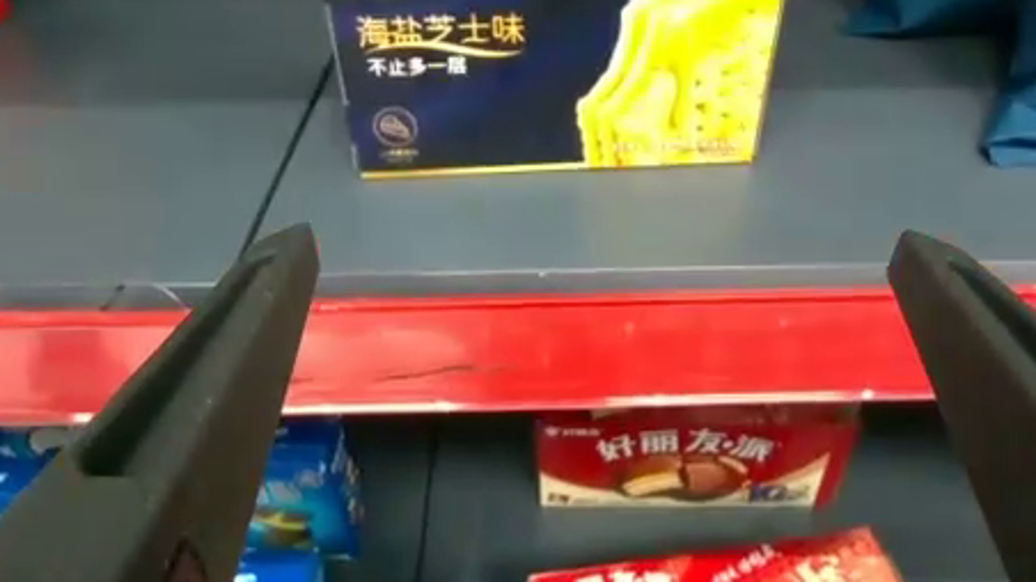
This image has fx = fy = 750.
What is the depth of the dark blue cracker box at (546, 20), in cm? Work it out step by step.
Physical span ≈ 16.6 cm
Edges: (331, 27), (783, 14)
Apparent span = √((783 - 331)² + (27 - 14)²) = 452 px
Distance from the camera = focal length × physical span / apparent span = 750 × 16.6 / 452 = 27.5 cm
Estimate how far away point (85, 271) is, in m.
0.269
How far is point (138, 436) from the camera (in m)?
0.080
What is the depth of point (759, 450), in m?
0.614
